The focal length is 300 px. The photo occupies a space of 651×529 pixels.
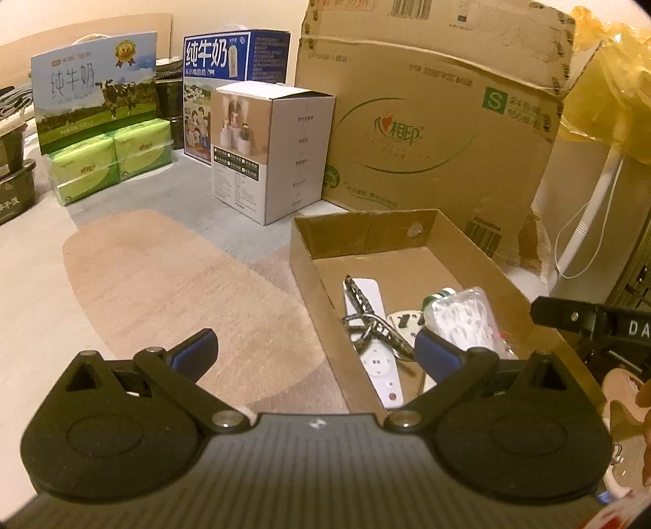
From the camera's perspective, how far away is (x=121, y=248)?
13.67 inches

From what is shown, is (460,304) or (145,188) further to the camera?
(145,188)

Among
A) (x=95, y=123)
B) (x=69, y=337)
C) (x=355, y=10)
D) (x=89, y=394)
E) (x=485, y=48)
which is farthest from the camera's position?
(x=95, y=123)

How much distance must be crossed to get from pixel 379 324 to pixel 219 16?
1668mm

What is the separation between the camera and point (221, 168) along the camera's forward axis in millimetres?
434

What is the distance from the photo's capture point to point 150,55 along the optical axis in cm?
44.5

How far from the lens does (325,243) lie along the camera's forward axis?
0.368 meters

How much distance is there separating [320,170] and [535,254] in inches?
16.91

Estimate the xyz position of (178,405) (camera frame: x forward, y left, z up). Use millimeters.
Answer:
(63, 34, -37)

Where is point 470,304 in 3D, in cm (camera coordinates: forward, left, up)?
(24.0, -13.4, -4.1)

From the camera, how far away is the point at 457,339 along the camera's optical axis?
22.7 centimetres

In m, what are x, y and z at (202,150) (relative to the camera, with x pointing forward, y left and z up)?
(0.578, 0.242, 0.226)

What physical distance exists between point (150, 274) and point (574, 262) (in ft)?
3.268

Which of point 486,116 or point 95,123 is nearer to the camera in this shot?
point 486,116

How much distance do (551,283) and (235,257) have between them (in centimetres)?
87.4

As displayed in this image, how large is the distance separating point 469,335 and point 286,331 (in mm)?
170

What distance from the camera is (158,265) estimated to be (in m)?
0.334

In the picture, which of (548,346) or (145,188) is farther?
(145,188)

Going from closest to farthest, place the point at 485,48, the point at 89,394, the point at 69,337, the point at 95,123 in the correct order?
1. the point at 89,394
2. the point at 69,337
3. the point at 485,48
4. the point at 95,123

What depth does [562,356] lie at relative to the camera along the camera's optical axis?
0.219 metres

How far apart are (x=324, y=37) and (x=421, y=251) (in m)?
0.358

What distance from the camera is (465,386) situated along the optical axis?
0.070 m

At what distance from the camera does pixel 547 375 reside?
0.069 metres
